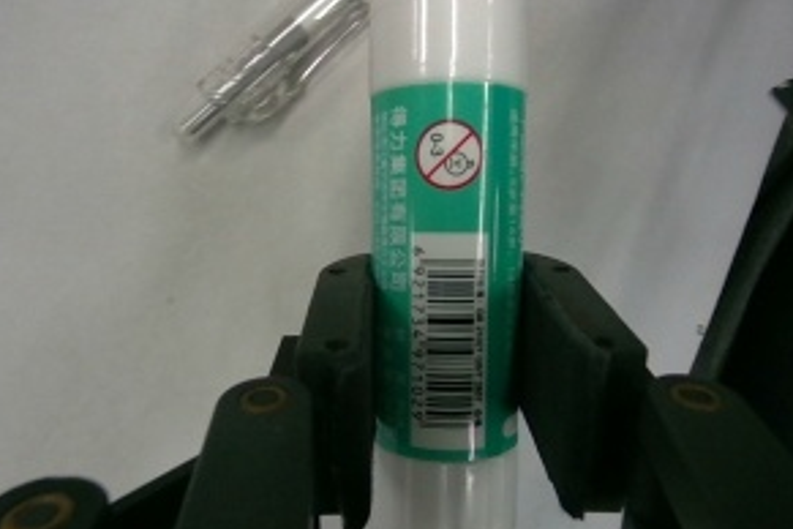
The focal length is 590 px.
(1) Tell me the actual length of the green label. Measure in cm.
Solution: about 4.9 cm
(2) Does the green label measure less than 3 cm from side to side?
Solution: yep
